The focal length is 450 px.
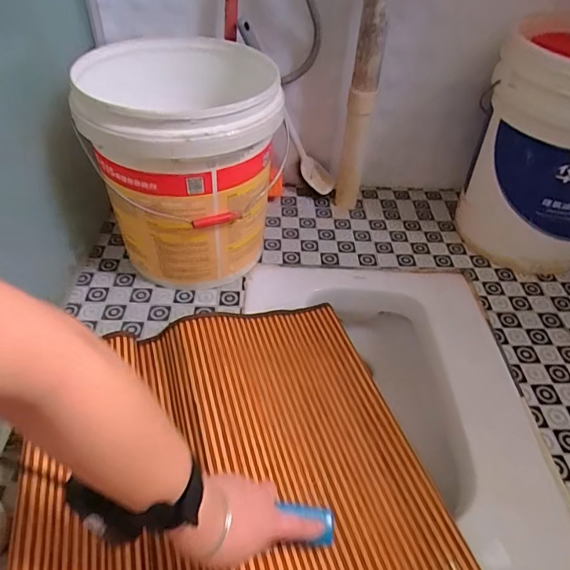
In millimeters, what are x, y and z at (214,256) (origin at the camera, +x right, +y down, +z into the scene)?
(-114, -46, 729)

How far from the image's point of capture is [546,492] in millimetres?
566

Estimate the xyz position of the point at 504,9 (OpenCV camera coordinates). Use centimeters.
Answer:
(41.1, -51.6, 84.5)

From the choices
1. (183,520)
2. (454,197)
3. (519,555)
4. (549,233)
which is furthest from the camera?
(454,197)

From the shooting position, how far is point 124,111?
560mm

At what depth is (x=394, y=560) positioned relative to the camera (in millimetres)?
502

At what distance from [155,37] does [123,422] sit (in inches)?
27.09

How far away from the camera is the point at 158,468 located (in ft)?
1.006

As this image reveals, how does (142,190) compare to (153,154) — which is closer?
(153,154)

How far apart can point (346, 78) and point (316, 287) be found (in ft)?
1.416

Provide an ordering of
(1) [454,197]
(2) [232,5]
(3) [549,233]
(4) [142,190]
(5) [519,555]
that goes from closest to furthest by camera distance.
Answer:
(5) [519,555], (4) [142,190], (2) [232,5], (3) [549,233], (1) [454,197]

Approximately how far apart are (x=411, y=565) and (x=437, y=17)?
87.4cm

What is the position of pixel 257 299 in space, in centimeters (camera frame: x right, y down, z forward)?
(-4.9, 2.6, 80.9)

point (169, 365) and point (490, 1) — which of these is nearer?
point (169, 365)

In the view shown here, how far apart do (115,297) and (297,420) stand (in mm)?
377

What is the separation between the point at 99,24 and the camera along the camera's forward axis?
86.7 centimetres

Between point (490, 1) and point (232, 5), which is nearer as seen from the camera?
point (232, 5)

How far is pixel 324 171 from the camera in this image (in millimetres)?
951

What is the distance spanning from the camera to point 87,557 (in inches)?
16.36

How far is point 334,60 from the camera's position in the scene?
83.9cm

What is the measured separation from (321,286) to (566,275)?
1.541ft

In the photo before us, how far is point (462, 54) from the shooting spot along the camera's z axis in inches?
35.76

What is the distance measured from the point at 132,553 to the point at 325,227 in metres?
0.660
